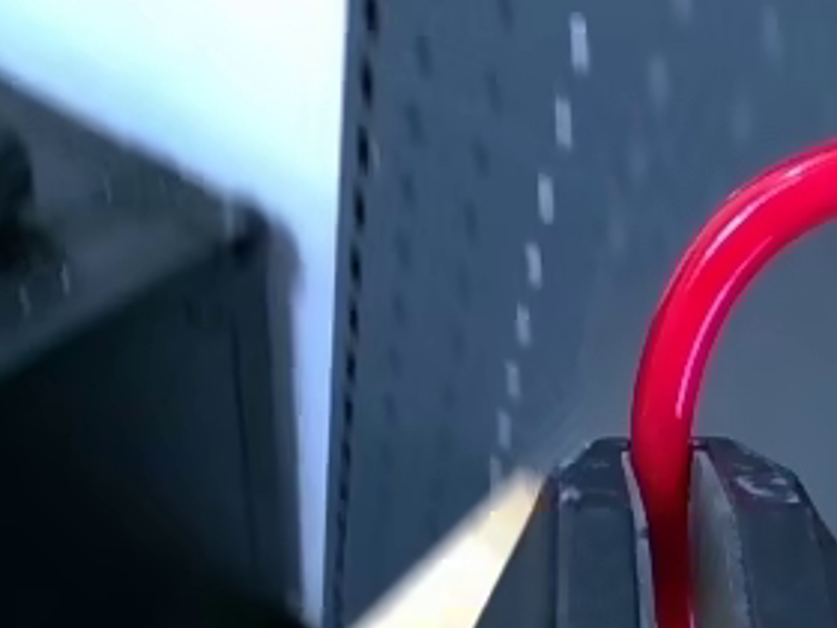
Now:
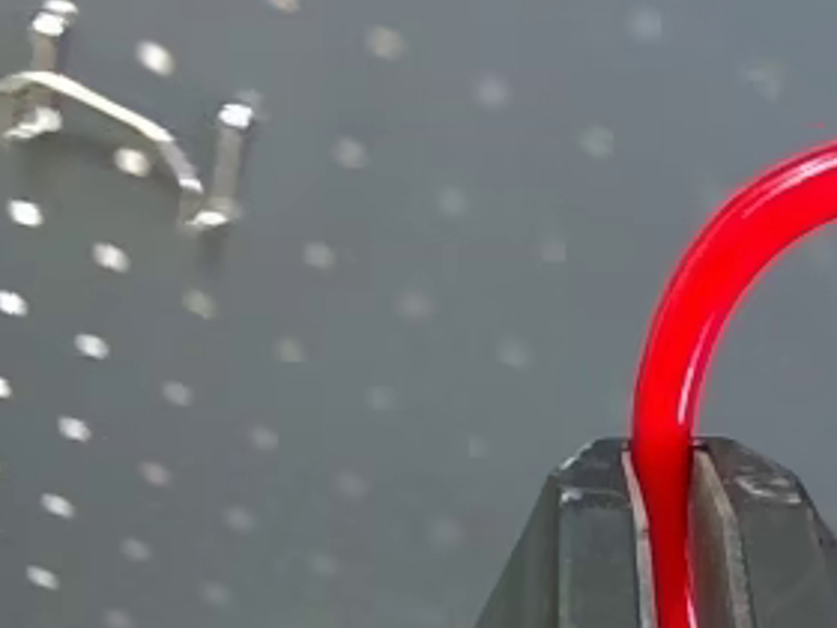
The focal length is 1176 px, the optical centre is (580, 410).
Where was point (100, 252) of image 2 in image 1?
out of view
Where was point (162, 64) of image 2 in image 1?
out of view
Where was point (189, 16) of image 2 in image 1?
out of view
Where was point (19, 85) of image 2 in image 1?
out of view
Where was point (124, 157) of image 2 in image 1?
out of view
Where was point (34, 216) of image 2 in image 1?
out of view
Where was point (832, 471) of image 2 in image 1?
out of view
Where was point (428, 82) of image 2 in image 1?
out of view
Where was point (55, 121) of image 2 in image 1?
out of view
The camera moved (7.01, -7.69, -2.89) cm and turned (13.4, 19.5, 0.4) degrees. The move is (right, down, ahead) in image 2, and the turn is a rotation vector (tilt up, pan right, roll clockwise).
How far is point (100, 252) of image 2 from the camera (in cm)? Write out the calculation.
Same point in image 1: out of view, so can't triangulate
Estimated depth ~ 27.1 cm
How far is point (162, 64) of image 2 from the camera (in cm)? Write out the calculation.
Same point in image 1: out of view, so can't triangulate
Estimated depth ~ 25.0 cm
